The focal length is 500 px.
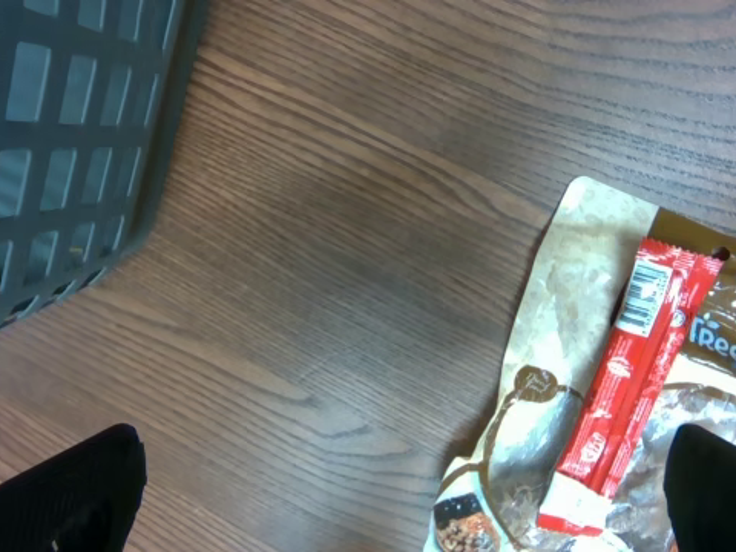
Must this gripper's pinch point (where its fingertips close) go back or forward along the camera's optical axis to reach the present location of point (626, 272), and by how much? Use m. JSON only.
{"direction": "forward", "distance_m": 0.135}

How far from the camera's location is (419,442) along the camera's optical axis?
0.300 metres

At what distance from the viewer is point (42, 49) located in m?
0.169

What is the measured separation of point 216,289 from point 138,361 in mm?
82

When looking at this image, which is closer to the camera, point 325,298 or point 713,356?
point 713,356

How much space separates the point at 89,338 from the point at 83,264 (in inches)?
4.80

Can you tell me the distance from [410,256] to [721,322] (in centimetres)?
15.5

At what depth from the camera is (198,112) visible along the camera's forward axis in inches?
11.35

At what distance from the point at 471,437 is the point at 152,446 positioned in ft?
0.726

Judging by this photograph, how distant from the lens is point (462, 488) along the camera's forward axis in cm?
27.9

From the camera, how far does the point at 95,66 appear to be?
0.641ft

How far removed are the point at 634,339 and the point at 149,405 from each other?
0.303 meters

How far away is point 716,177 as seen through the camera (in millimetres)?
229

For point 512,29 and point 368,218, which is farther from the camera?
point 368,218

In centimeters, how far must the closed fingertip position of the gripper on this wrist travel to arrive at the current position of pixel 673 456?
4.9

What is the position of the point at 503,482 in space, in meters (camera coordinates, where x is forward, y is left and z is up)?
(0.273, -0.076, -0.115)

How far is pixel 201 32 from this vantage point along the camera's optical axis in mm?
275

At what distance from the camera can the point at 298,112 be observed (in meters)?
0.274

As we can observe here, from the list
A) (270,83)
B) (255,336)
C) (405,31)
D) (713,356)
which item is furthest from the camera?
(255,336)

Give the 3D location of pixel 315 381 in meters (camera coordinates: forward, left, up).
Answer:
(0.309, 0.032, -0.065)

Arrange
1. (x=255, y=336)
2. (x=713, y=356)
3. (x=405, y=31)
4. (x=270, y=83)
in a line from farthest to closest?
(x=255, y=336) > (x=270, y=83) > (x=405, y=31) > (x=713, y=356)

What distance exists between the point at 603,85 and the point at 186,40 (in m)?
0.211

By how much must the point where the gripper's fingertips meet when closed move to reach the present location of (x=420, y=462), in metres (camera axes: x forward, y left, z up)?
(0.207, -0.028, -0.080)

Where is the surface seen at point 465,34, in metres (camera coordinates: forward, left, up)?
(0.244, -0.049, 0.120)

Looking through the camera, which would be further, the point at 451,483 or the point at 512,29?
the point at 451,483

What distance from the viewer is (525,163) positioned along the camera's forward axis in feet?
0.820

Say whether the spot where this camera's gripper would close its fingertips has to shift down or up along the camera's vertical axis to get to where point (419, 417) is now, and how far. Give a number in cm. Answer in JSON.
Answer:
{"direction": "down", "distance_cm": 5.1}
